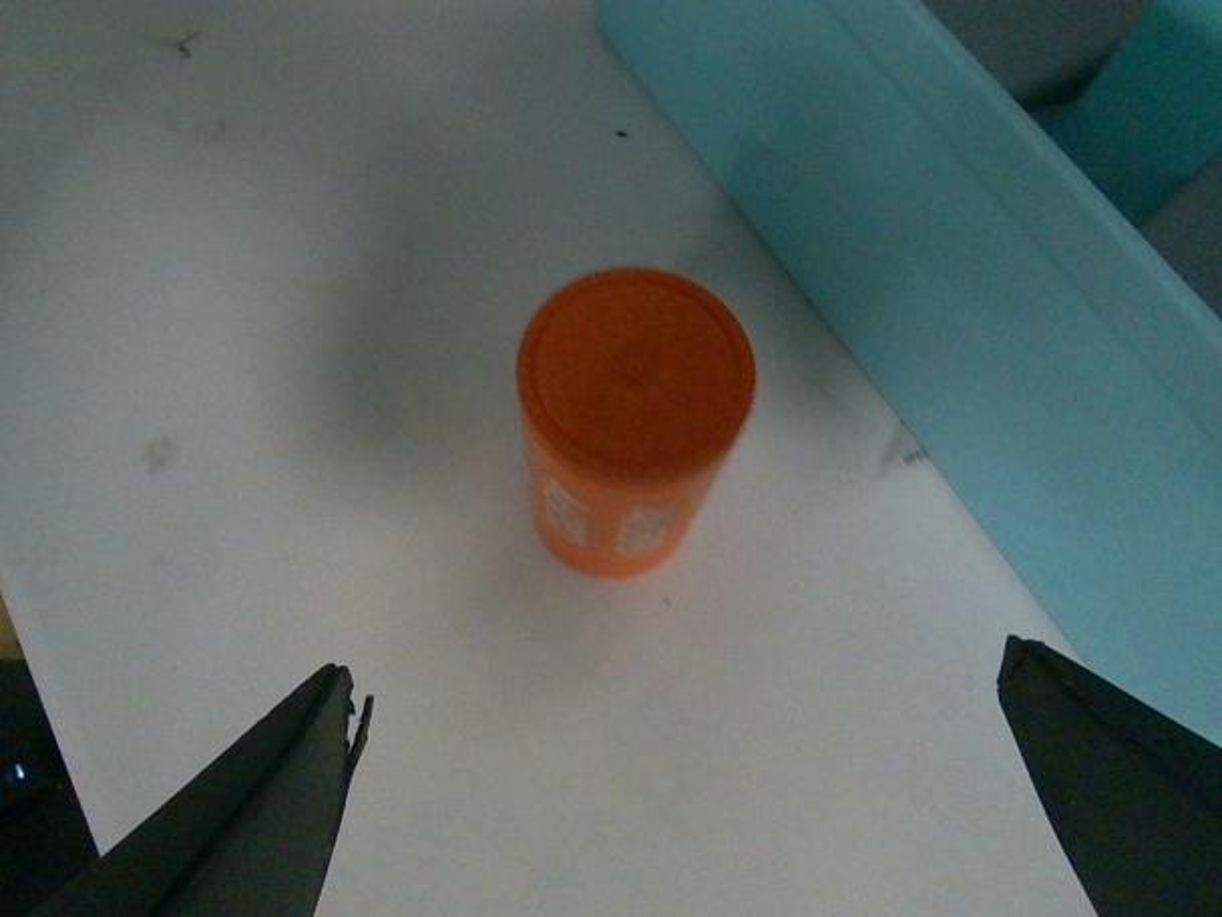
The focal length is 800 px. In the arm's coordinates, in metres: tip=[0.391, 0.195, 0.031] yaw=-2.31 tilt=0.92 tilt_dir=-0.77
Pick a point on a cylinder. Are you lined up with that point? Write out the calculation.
Cylinder: pixel (634, 413)
Going straight down, the gripper lands at: (584, 752)
Error right in the image ≈ 0.004 m
Error up in the image ≈ 0.054 m
Image right, in the arm's axes = (cos(yaw), sin(yaw)) = (cos(-2.31), sin(-2.31)) = (-0.674, -0.739)
Image up, in the arm's axes = (-sin(yaw), cos(yaw)) = (0.739, -0.674)
Move = error right × image right + error up × image up = 0.004 × (-0.674, -0.739) + 0.054 × (0.739, -0.674) = (0.037, -0.039) m
New position = tip + move = (0.391, 0.195) + (0.037, -0.039) = (0.428, 0.156) m
Length of the move = √(0.037² + (-0.039)²) = 0.054 m
Lined up (within 0.02 m)? 0.054 ≥ 0.02, so no
